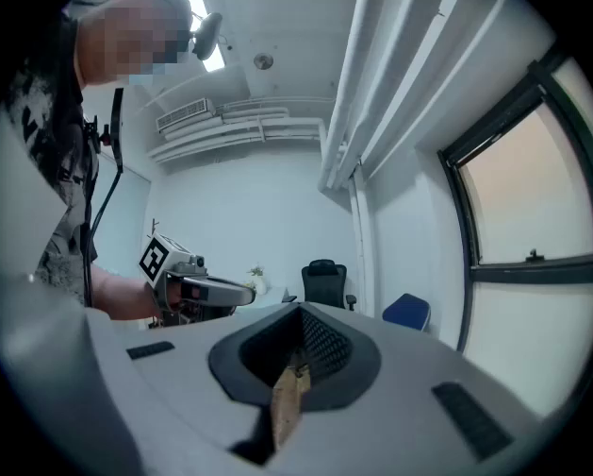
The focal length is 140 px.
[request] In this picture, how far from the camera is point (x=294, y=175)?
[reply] 6.4 ft
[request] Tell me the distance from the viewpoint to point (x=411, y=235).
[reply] 3.0 ft
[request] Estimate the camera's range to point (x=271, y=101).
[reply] 4.9 ft
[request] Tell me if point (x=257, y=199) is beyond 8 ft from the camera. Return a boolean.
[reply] false
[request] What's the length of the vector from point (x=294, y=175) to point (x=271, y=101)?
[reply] 3.7 ft
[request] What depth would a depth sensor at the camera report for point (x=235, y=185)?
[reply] 6.4 ft
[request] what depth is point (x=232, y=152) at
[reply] 6.7 ft
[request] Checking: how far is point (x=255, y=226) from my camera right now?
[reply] 6.1 ft
